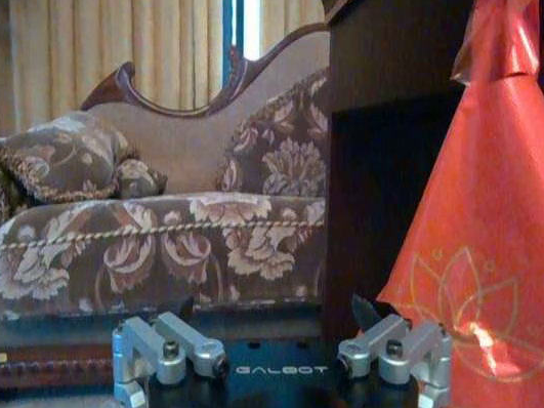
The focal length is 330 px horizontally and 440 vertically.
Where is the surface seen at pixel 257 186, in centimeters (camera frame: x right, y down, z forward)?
(-6.7, -6.0, 148.7)

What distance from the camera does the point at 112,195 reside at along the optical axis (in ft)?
3.79

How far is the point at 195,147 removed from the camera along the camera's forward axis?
1.72 meters

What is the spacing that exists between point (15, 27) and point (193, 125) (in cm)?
142.2

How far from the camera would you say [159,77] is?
7.513 ft

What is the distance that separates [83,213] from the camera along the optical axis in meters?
0.89

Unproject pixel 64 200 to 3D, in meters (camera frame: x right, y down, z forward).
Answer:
(-0.617, -0.008, 0.949)

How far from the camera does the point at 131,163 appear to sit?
1.53m

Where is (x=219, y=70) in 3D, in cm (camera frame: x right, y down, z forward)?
(-37.0, -70.1, 230.2)

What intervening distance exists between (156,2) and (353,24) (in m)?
2.13

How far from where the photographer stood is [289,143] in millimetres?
1547

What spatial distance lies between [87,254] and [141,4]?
182.4 centimetres

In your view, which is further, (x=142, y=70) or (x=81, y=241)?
(x=142, y=70)

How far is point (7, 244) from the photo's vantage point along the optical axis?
0.83 metres

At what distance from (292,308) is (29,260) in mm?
707

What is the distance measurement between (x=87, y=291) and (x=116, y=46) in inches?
70.50

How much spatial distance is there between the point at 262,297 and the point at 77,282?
49.2 cm

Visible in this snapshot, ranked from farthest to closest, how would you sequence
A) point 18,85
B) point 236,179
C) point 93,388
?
1. point 18,85
2. point 236,179
3. point 93,388

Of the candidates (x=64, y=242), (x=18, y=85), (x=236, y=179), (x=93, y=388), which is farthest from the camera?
(x=18, y=85)

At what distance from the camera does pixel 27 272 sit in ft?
2.72

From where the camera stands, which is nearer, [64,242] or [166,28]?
[64,242]

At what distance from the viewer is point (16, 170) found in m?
0.94

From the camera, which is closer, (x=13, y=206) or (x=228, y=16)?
(x=13, y=206)
